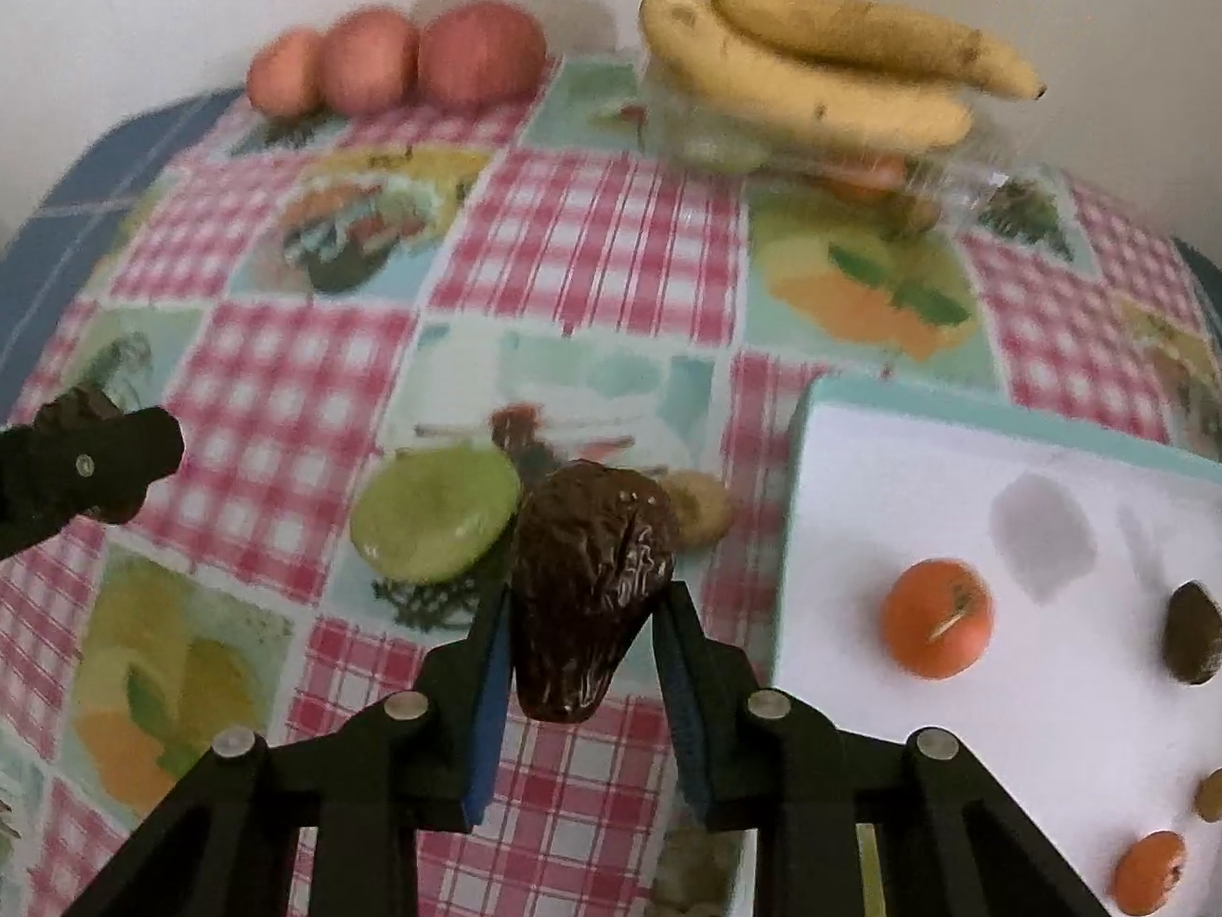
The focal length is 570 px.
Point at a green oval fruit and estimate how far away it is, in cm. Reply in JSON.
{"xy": [434, 508], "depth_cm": 15.5}
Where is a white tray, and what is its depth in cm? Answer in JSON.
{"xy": [903, 508], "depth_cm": 17.0}
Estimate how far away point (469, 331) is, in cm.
21.7
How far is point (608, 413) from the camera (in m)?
0.20
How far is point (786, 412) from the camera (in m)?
0.19
